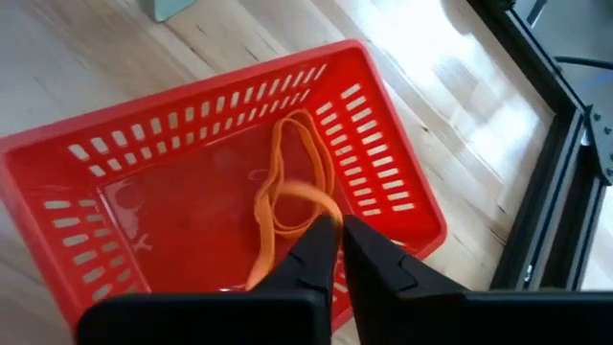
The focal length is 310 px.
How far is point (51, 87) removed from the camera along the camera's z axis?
0.479ft

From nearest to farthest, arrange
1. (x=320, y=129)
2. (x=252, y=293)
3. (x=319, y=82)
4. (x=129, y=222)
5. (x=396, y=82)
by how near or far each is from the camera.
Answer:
(x=252, y=293)
(x=129, y=222)
(x=319, y=82)
(x=320, y=129)
(x=396, y=82)

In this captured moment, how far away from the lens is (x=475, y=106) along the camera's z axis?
0.902 feet

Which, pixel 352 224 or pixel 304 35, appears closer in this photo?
pixel 352 224

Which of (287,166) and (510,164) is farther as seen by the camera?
(510,164)

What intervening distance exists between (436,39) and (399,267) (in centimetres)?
25.5

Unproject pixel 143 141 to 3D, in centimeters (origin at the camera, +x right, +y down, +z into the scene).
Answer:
(-7.3, -1.3, 13.2)

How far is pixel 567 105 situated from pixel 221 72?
1.122 ft

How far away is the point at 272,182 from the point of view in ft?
0.592

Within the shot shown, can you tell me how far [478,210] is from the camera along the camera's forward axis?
258 mm

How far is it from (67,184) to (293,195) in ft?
0.349

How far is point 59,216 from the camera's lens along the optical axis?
10.7 cm

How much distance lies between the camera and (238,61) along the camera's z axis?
0.188 m

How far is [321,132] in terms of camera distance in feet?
0.647

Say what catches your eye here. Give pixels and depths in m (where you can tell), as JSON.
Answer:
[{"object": "red basket", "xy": [200, 192], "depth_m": 0.166}, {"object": "orange band", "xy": [268, 230]}]

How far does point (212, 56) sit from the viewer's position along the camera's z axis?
0.595ft

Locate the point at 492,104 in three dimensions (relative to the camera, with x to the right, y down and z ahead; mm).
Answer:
(166, -62, 286)

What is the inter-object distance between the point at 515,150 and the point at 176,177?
29.3 centimetres
